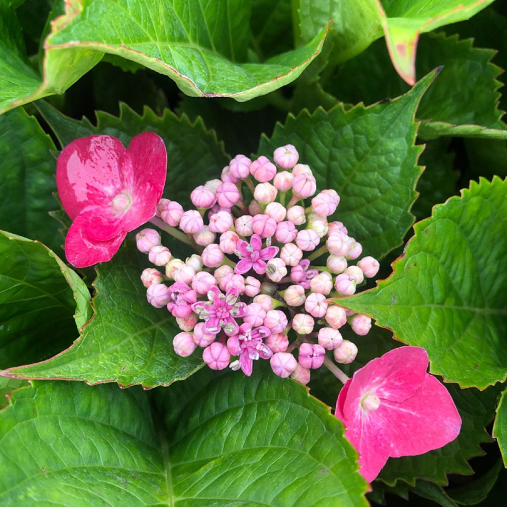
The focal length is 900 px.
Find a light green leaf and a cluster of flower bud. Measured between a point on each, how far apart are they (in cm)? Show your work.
Light green leaf: pixel (363, 163), depth ≈ 18.7 cm
Cluster of flower bud: pixel (259, 270), depth ≈ 16.9 cm
Gap across the image ≈ 3.1 cm
Depth gap = 18.7 − 16.9 = 1.8 cm
Straight-line distance = √(gap across the image² + depth gap²) = √(3.1² + 1.8²) = 3.6 cm
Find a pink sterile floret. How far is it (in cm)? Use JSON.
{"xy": [395, 409], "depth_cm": 18.1}
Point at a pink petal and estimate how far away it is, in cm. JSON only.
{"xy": [144, 177], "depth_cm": 17.8}
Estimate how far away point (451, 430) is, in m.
0.175
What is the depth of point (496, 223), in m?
0.186
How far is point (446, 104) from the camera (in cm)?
21.2
